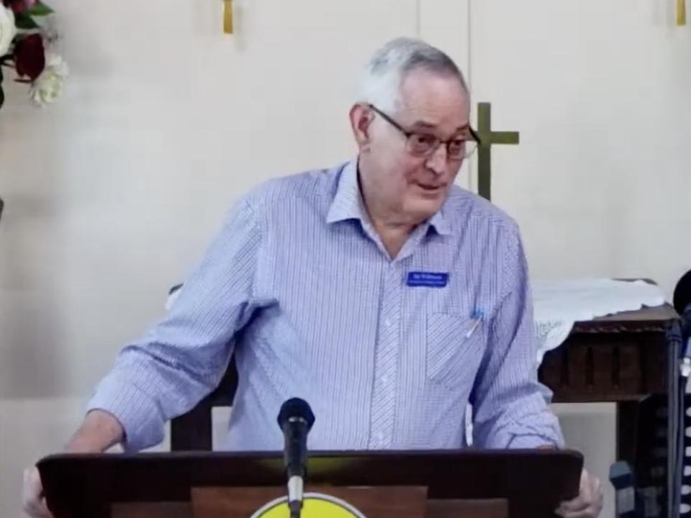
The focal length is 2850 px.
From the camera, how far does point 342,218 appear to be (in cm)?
448

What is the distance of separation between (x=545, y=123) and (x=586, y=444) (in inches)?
36.5

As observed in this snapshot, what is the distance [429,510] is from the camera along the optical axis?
308cm

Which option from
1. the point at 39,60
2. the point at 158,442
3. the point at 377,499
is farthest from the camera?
the point at 39,60

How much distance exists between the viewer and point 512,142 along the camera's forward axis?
6.70m

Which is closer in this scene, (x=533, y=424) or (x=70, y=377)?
(x=533, y=424)

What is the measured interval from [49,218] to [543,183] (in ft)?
4.25

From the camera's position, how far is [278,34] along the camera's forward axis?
7.30 m

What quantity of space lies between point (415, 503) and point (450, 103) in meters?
1.24

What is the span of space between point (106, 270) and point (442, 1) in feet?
3.64

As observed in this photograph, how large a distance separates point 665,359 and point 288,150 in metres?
1.62

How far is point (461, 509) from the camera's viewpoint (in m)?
3.10

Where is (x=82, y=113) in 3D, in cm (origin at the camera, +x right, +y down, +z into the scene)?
(-67, -37, 725)

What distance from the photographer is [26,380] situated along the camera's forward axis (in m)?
7.40

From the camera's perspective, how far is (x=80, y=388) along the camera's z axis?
7.46 meters

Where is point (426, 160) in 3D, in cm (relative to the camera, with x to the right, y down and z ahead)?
(12, -15, 423)

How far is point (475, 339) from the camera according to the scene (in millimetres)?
4506

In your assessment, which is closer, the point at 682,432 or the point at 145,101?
the point at 682,432

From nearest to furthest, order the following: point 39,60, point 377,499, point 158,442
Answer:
point 377,499, point 158,442, point 39,60

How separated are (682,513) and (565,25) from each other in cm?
342

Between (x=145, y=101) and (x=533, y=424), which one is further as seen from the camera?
(x=145, y=101)

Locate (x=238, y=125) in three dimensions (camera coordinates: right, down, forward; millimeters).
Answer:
(-274, -343, 7323)

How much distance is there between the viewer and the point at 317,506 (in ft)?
9.60
